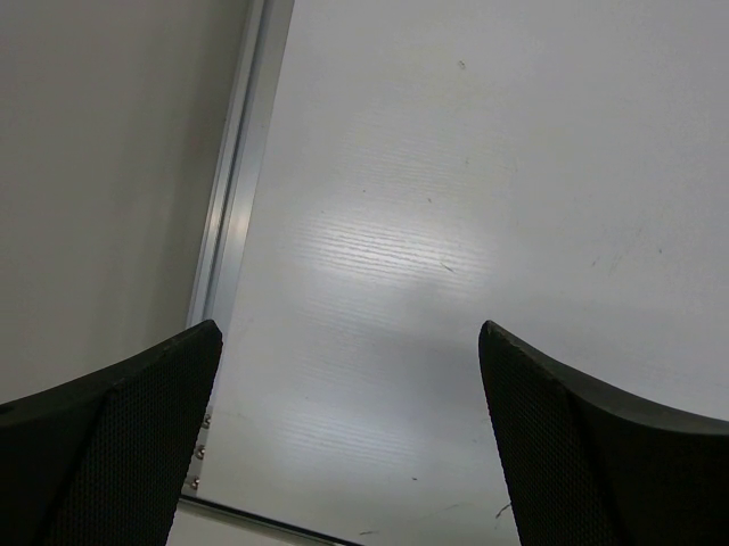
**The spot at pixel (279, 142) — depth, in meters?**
The camera is 0.389 m from the spot at pixel (279, 142).

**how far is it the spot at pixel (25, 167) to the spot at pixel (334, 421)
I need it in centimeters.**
I get 37.9 cm.

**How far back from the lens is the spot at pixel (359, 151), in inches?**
Roughly 15.0 in.

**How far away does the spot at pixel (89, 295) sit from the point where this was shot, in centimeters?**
Approximately 41.4 cm.

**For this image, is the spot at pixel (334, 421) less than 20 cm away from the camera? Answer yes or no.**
no

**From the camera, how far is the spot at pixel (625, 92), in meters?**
0.353 m.

